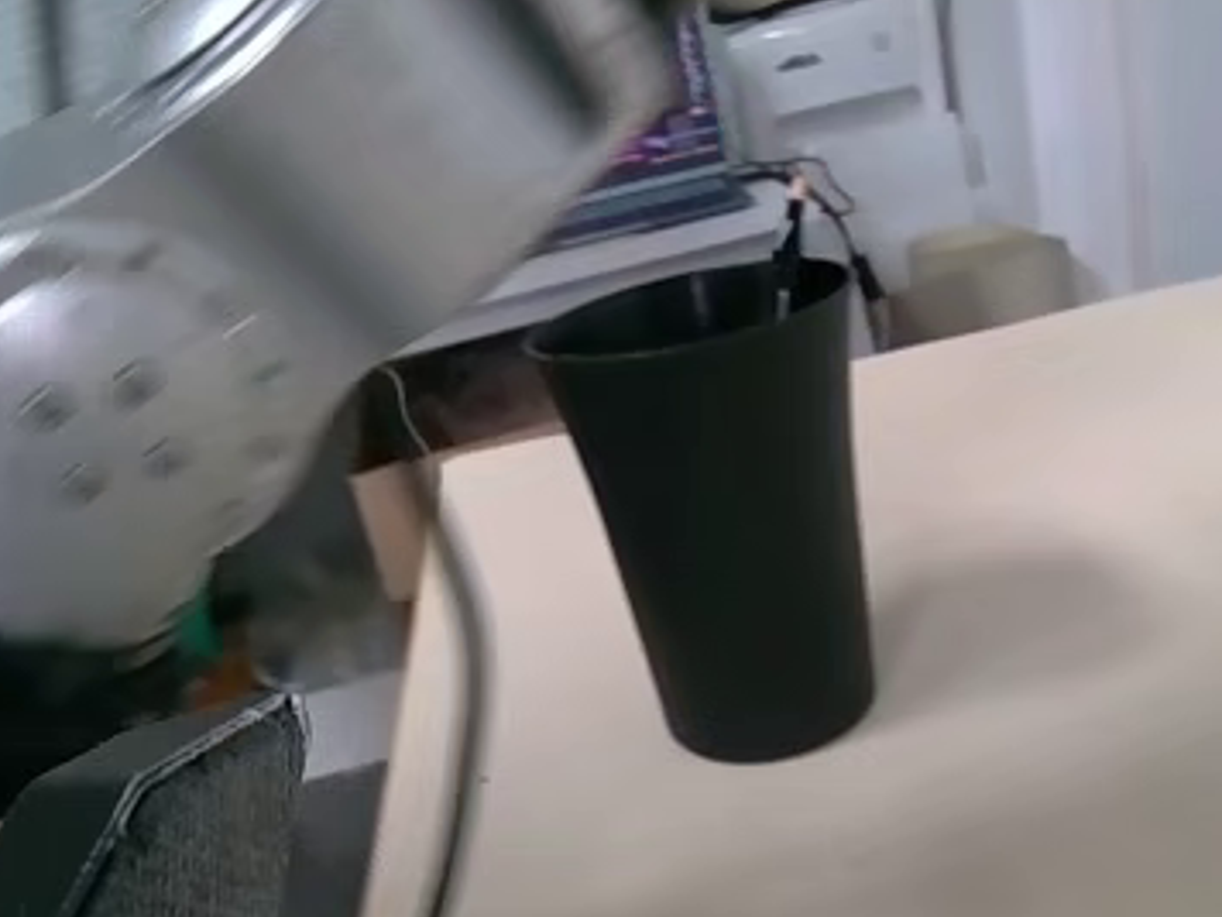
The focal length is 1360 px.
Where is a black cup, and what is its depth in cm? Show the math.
Location: (750, 623)
Endpoints: (677, 281), (844, 732)
Apparent size = sqrt((844 - 677)^2 + (732 - 281)^2) = 481 px
Physical size: about 13.0 cm
Depth = focal length * physical size / apparent size = 1360 * 13.0 / 481 = 36.8 cm
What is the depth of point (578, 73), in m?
0.176
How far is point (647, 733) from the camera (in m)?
0.385
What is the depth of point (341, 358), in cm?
18.0
